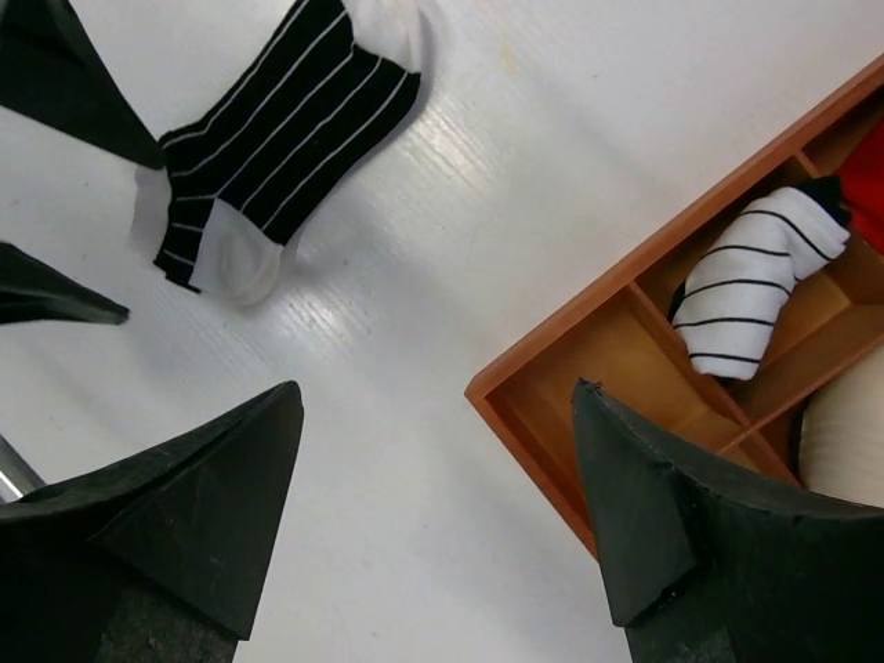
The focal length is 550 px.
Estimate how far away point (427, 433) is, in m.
0.301
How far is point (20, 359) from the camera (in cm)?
33.2
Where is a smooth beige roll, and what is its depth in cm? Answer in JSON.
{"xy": [843, 427], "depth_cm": 22.9}
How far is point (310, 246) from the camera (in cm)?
30.2
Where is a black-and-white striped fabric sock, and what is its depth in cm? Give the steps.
Position in the image: (783, 238)
Endpoints: (693, 364), (812, 198)
Size in the image = √((812 - 693)² + (364 - 198)²) = 204 px
Actual size ≈ 8.2 cm
Depth = focal length × actual size / size in the image = 550 × 8.2 / 204 = 22.1 cm
